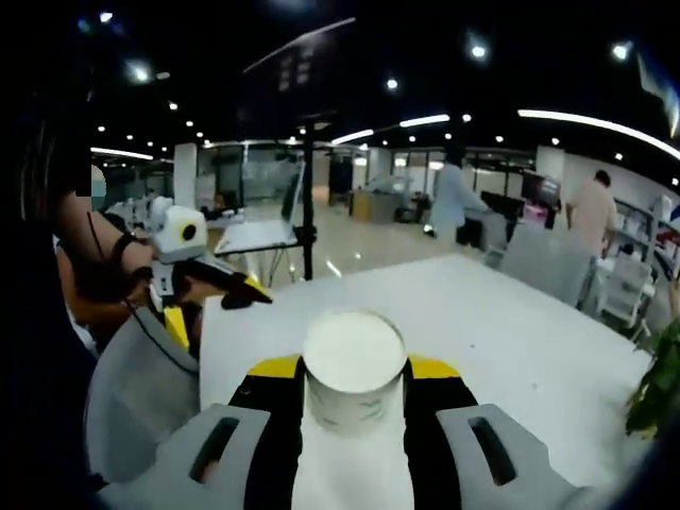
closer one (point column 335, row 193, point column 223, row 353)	Point column 223, row 353.
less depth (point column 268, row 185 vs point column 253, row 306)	Point column 253, row 306.
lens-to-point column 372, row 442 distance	0.25 meters.
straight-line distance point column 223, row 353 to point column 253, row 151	6.45 meters.
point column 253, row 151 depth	5.42 meters.
